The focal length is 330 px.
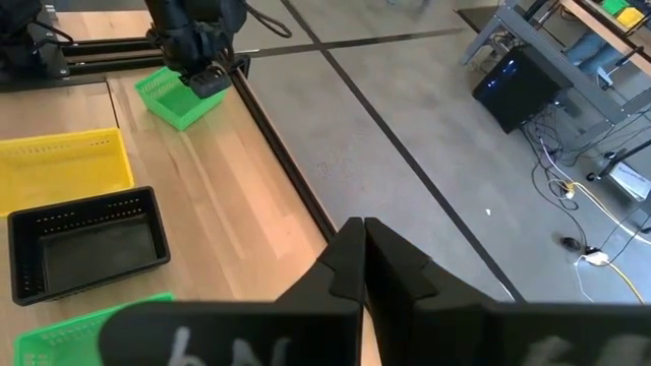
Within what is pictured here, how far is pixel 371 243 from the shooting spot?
87mm

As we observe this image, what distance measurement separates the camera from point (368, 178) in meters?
1.782

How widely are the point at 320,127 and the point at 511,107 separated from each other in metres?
1.511

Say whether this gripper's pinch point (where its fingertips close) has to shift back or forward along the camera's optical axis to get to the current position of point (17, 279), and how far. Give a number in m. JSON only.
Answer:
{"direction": "forward", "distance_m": 0.247}

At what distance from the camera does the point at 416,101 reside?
7.595 ft

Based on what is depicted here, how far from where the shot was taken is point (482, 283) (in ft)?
5.473

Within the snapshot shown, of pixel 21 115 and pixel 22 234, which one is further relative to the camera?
pixel 21 115

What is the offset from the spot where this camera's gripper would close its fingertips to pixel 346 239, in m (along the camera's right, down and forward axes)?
(-0.005, -0.003, -0.023)

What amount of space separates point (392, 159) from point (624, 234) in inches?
71.32

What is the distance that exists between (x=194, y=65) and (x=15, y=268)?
0.353 m

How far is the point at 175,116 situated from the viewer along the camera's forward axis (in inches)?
23.88

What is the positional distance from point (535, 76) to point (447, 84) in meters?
0.592

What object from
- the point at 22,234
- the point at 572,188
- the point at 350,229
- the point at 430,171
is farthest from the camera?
the point at 572,188

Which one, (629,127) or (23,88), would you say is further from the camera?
(629,127)

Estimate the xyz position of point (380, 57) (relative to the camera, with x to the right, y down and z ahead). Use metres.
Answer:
(0.417, -0.917, 2.455)

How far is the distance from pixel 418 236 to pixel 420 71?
143.0 cm

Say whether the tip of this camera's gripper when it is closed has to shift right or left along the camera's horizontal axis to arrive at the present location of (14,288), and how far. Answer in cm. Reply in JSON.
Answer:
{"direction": "left", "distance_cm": 34.5}

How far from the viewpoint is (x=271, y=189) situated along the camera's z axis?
2.094 feet

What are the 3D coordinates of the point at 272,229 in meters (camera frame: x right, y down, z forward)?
(-0.097, 0.090, 0.594)

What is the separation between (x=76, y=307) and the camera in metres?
0.437

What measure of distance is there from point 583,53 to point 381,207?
2068 mm

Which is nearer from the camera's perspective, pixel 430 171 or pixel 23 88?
pixel 23 88

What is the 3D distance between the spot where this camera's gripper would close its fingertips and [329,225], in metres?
0.517

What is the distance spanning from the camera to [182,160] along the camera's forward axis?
0.611 metres

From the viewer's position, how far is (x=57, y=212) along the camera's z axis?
1.336 ft

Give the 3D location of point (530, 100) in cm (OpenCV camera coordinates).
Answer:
(144.6, -55.9, 228.9)

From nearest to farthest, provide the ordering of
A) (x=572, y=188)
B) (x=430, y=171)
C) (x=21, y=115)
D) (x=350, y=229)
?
1. (x=350, y=229)
2. (x=21, y=115)
3. (x=430, y=171)
4. (x=572, y=188)
